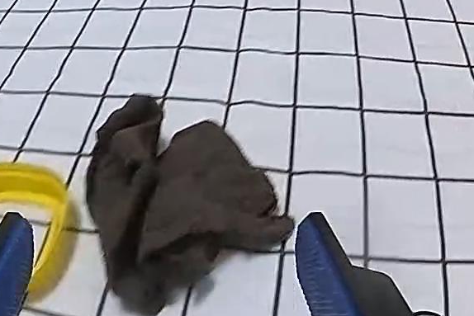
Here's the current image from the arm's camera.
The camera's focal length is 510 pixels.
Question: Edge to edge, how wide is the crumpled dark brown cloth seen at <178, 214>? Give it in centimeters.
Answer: Approx. 7.9 centimeters.

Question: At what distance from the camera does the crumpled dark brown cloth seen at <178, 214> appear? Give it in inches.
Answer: Approx. 8.1 inches.

